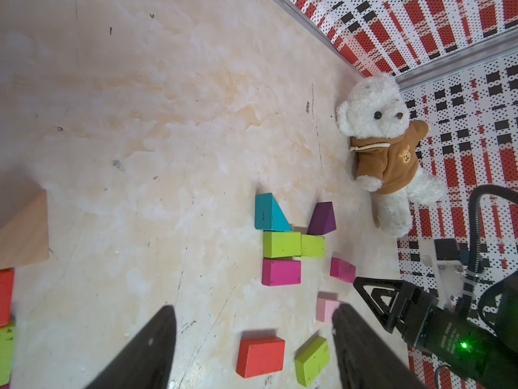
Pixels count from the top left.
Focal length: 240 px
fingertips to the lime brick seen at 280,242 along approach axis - 7.0 in
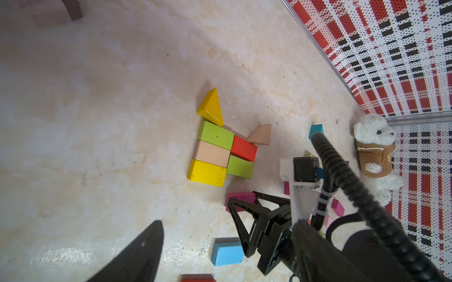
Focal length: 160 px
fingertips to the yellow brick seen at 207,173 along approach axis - 5.5 in
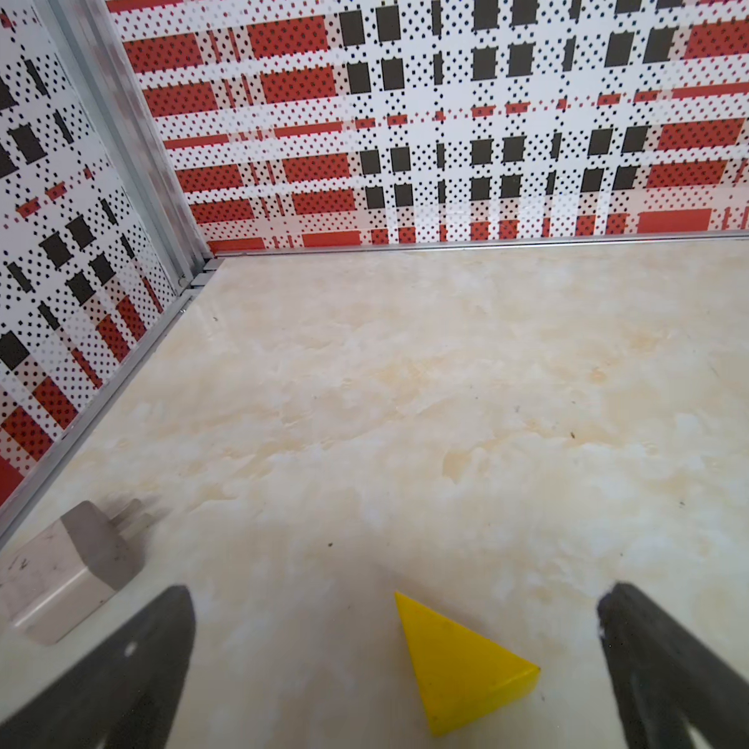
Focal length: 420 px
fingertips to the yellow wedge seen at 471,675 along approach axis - 0.8 in
